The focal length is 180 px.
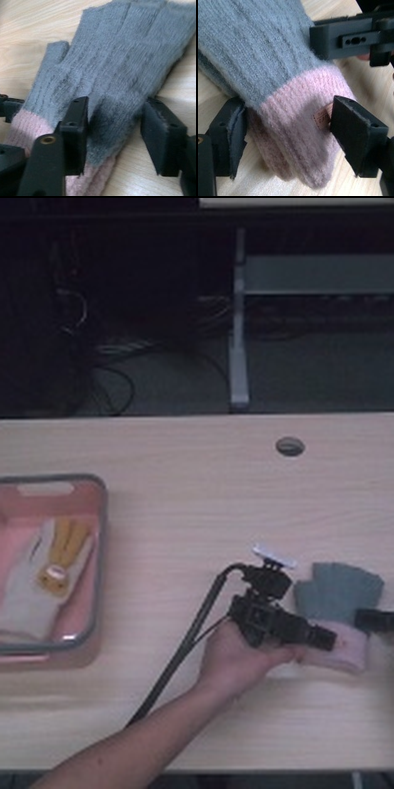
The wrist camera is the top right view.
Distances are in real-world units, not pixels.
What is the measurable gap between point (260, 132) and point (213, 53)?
5.1 cm

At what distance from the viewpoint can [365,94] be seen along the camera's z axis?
21.9 centimetres

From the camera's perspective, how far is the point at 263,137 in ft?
0.334

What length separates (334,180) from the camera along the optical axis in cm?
14.8

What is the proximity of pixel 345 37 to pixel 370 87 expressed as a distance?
0.431 ft

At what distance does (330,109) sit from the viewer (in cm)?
12.1

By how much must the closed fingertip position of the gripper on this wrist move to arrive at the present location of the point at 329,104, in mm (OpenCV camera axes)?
(27, -3, 10)

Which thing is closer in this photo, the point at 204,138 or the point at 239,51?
the point at 204,138

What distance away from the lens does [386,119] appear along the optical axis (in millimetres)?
241

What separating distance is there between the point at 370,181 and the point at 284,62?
14.9 centimetres

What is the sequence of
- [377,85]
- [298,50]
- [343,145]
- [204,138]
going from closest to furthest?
[204,138], [343,145], [298,50], [377,85]

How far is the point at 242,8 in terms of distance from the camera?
0.105 m

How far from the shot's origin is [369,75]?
24.1 centimetres

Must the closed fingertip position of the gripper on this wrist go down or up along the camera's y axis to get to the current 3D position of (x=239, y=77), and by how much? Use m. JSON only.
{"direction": "up", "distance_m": 0.019}

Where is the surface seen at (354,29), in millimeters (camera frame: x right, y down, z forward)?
(38, -45, 123)

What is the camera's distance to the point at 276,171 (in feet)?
0.344

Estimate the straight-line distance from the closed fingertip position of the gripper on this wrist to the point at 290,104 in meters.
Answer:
0.010

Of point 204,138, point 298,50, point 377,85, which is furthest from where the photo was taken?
point 377,85

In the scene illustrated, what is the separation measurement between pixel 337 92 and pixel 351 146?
0.053 m

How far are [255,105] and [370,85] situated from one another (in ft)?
0.607

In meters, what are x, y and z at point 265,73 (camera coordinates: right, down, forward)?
(-0.018, -0.014, 0.102)

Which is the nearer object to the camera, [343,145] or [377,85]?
[343,145]

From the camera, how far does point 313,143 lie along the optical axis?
0.353ft

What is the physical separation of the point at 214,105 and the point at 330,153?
3.01 inches

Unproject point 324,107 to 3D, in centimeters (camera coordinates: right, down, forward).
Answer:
(1.8, 0.6, 11.8)

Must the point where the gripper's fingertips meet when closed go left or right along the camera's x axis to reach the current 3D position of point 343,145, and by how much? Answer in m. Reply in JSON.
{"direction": "right", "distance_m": 0.028}

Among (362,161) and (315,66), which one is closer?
(362,161)
